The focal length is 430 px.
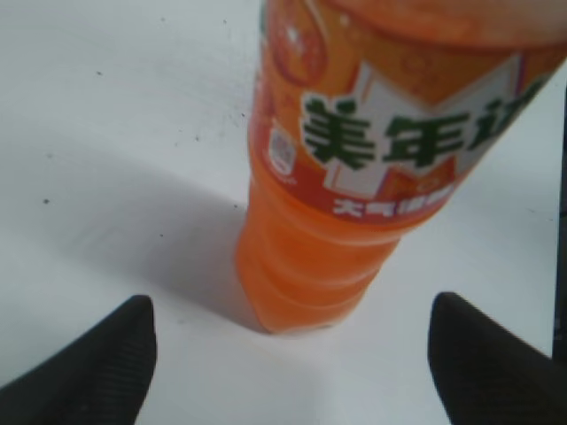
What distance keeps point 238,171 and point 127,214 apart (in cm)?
6.4

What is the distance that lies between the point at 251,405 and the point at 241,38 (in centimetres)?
23.2

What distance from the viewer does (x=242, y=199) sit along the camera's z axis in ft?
0.78

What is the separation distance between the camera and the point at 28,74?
265 mm

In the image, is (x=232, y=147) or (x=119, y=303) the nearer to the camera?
(x=119, y=303)

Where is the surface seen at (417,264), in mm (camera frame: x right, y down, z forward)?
(70, 35, 229)

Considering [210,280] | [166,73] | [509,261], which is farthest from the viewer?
[166,73]

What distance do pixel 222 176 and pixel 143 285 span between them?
0.07m

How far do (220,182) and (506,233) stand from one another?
0.532 feet

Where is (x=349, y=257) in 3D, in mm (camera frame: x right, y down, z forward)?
(20, 18, 134)

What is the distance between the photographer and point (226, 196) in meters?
0.24

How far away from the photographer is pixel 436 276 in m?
0.23

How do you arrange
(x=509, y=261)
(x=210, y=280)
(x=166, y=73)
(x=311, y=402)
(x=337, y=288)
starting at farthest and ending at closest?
(x=166, y=73), (x=509, y=261), (x=210, y=280), (x=311, y=402), (x=337, y=288)

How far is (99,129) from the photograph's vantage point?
251 mm

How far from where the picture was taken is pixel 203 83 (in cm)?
27.9

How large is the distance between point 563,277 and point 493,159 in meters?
0.08

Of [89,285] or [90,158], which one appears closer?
[89,285]

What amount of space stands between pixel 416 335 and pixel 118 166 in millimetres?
177

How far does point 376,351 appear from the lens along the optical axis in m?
0.20

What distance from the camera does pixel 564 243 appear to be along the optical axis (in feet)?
0.81

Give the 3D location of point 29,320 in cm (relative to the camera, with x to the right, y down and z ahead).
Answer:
(-11.1, 5.4, 19.2)

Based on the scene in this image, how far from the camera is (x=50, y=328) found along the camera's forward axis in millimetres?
191

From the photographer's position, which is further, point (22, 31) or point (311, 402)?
point (22, 31)
